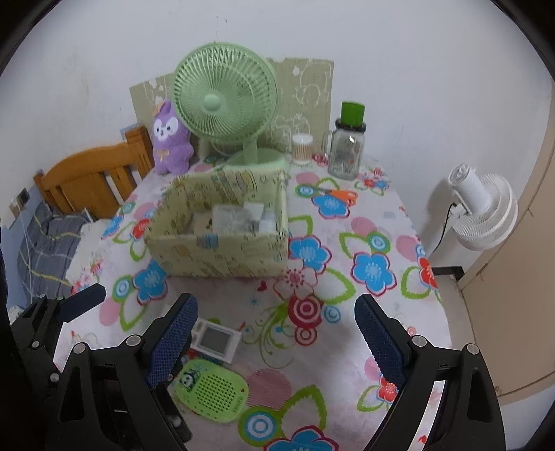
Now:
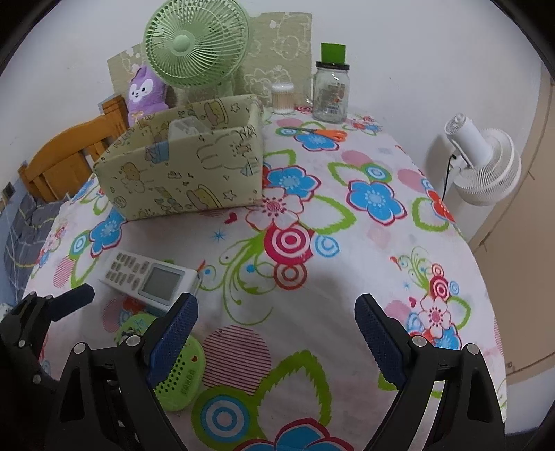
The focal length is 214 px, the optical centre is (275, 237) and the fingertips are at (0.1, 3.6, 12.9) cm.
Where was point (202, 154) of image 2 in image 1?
[244, 247]
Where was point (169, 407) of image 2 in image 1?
[223, 420]
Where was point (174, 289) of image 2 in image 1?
[226, 345]
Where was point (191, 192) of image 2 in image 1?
[232, 267]
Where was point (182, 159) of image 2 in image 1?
[228, 248]
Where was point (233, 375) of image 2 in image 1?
[267, 399]
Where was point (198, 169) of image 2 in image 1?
[240, 255]
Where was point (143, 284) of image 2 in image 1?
[200, 340]
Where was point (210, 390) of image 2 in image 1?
[251, 408]
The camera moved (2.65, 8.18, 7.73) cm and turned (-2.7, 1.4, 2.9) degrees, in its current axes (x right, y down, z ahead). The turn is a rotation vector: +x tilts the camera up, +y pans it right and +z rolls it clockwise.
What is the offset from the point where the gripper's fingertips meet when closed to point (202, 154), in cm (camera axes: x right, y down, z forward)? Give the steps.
In image 1: (244, 247)
Lens distortion: too large to triangulate
Depth by eye ≈ 18.5 cm
Right of the camera ≈ -7.0 cm
Down from the camera ≈ -7.9 cm
From the fingertips = (right, down, depth) - fingertips = (-7.0, -7.9, 18.5) - (0.1, 3.6, 12.9) = (-7.1, -11.5, 5.6) cm
Between the fingers? no
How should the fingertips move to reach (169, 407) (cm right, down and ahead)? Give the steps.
In image 1: (223, 420)
Lens distortion: too large to triangulate
Depth by eye ≈ 11.0 cm
Right of the camera ≈ -8.2 cm
Down from the camera ≈ 13.1 cm
From the fingertips = (right, down, depth) - fingertips = (-8.2, 13.1, 11.0) - (0.1, 3.6, 12.9) = (-8.3, 9.5, -1.9) cm
Between the fingers? no
